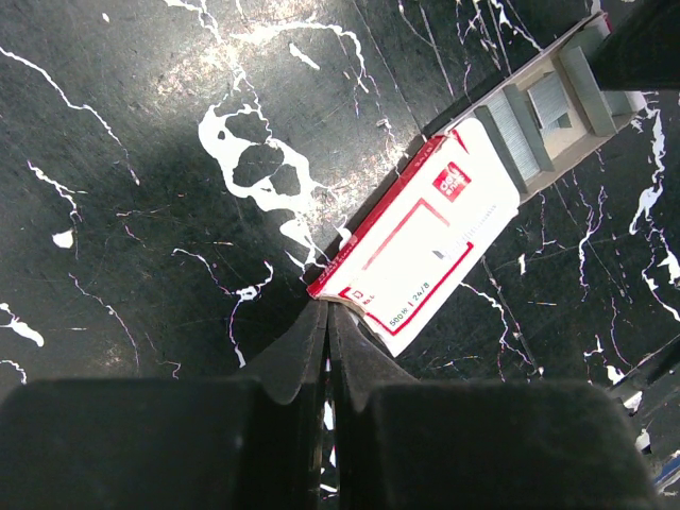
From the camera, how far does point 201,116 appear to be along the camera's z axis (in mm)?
124

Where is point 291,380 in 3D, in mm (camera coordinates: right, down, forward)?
(-7, 22, 76)

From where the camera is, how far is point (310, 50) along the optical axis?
12.6 cm

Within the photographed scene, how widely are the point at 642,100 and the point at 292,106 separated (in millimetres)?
130

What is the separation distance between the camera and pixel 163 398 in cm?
3.3

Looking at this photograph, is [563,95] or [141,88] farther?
[563,95]

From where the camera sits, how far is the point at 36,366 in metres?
0.13

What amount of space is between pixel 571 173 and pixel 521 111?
35mm

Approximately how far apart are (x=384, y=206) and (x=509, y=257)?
0.204ft

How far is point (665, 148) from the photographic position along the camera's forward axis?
169mm

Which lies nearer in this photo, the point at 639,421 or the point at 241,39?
the point at 241,39

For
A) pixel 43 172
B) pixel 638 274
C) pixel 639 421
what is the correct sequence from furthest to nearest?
pixel 639 421, pixel 638 274, pixel 43 172

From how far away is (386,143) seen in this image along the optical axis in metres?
0.14

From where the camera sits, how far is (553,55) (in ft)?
0.48

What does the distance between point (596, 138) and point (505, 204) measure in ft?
0.17

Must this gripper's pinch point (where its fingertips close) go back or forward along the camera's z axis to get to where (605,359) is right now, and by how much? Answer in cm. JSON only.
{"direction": "forward", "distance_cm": 4.6}

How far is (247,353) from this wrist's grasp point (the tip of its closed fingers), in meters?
0.03

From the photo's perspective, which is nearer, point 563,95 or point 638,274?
point 563,95

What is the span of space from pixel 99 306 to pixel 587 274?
190mm

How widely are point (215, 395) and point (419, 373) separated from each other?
0.15m

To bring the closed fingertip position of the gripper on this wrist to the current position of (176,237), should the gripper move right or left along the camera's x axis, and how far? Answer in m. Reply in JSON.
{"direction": "left", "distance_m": 0.048}

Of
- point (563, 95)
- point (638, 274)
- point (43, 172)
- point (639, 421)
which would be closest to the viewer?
point (43, 172)

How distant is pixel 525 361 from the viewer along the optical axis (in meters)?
0.18

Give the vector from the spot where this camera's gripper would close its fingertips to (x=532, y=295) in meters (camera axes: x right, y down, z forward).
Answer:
(0.086, -0.002, 0.024)

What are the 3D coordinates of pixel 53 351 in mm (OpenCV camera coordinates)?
(-90, 30, 133)

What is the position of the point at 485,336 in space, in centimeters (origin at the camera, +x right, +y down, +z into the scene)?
(6.4, 3.3, 17.4)

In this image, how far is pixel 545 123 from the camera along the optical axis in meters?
0.15
